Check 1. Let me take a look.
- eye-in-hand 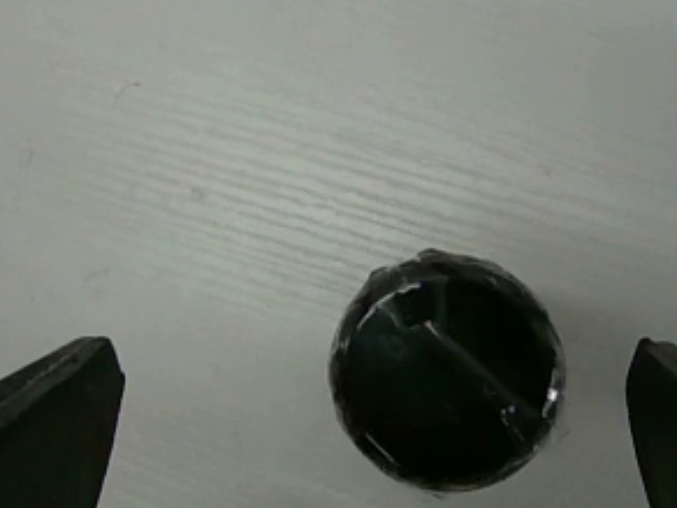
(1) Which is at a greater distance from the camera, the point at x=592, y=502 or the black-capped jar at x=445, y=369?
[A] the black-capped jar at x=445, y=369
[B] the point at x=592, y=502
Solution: B
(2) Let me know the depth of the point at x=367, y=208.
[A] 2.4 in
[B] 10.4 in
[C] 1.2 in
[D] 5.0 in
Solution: B
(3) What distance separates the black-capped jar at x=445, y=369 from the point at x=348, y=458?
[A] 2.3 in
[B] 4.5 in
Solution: B
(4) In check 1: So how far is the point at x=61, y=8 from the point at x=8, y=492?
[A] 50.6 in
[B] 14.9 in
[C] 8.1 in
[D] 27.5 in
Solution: C
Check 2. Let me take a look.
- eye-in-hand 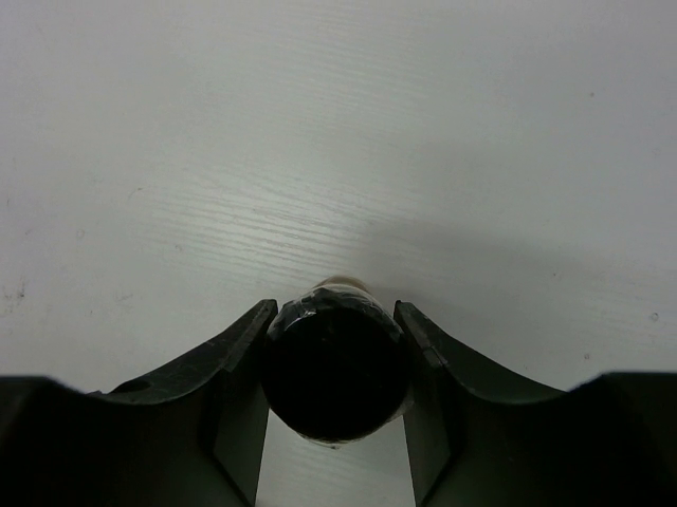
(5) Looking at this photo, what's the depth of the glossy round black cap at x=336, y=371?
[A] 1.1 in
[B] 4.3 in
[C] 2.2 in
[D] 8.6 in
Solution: B
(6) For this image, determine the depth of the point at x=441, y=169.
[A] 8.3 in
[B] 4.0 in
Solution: A
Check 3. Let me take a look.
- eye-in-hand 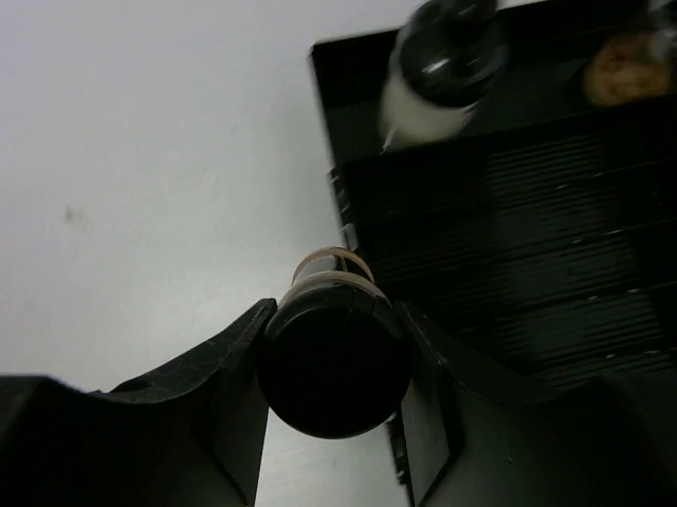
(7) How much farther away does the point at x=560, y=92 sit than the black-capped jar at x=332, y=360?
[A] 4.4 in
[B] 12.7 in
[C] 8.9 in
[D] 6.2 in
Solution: C
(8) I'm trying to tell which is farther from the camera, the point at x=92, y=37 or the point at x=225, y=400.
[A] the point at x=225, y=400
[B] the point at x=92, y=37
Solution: B
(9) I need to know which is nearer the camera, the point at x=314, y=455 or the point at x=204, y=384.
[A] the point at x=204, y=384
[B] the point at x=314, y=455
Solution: A
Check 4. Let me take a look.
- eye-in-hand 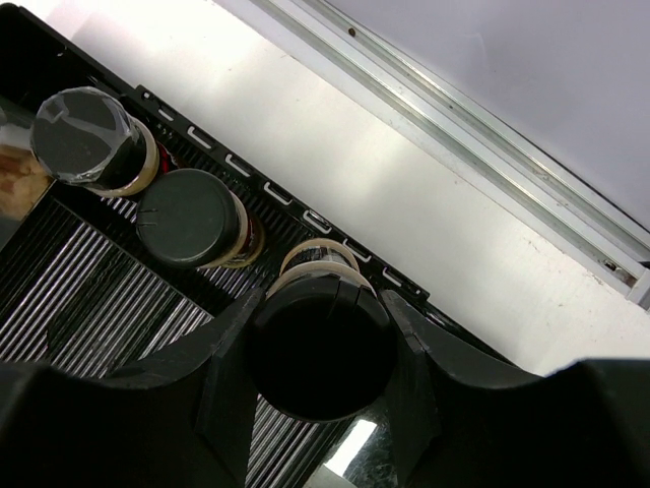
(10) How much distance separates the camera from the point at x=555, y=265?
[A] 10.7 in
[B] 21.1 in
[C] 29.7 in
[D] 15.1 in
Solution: A
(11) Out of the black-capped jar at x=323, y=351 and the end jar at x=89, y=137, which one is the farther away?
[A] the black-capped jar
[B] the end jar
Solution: B
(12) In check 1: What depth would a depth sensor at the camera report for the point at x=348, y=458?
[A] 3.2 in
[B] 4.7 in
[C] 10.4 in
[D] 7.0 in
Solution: C
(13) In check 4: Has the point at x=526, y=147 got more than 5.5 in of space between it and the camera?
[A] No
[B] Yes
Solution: B
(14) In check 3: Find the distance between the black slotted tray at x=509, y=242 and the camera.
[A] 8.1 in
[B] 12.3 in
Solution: B
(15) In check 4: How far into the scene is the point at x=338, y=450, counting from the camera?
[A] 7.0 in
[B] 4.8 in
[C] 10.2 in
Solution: C
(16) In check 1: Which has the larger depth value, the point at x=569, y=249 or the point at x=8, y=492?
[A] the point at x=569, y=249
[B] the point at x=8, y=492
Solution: A
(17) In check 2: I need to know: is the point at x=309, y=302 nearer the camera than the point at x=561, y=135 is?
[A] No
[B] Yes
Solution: B
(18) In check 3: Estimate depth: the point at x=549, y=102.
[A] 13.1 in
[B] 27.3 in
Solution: A
